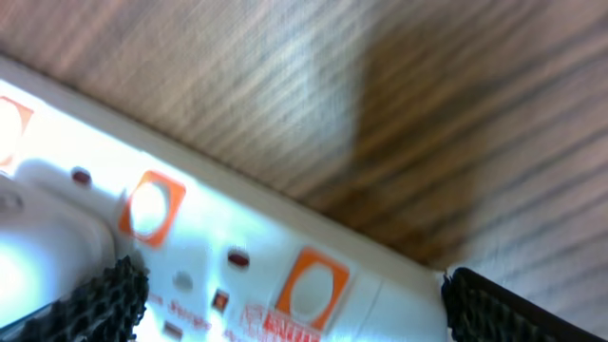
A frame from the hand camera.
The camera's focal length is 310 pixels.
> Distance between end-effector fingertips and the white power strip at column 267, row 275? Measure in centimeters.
Something like 1.2 centimeters.
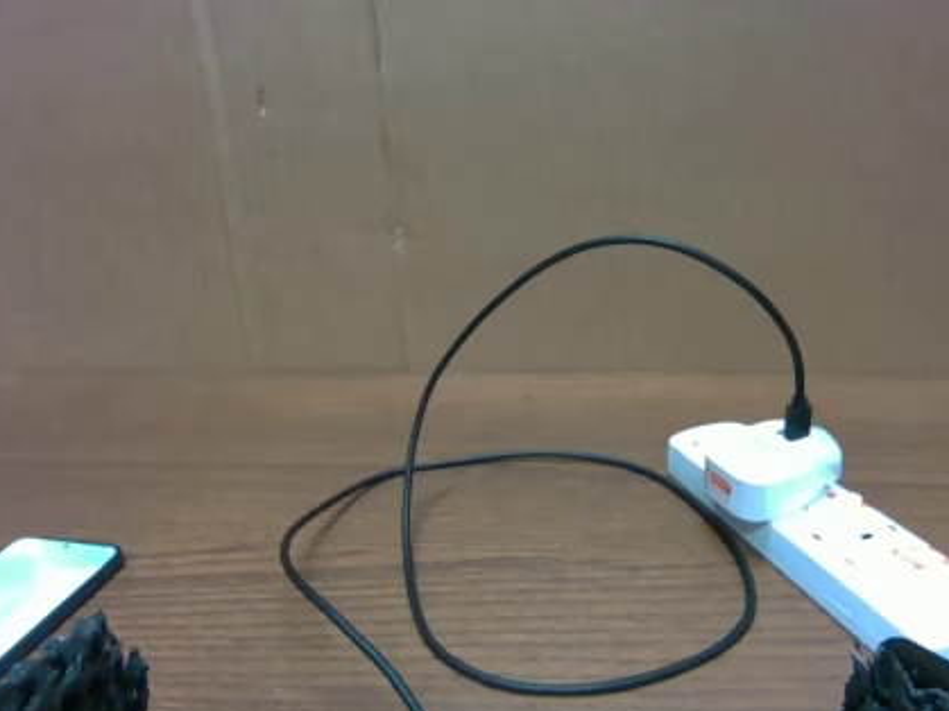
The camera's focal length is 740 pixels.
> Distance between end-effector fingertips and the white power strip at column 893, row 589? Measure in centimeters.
Something like 29.9 centimeters.
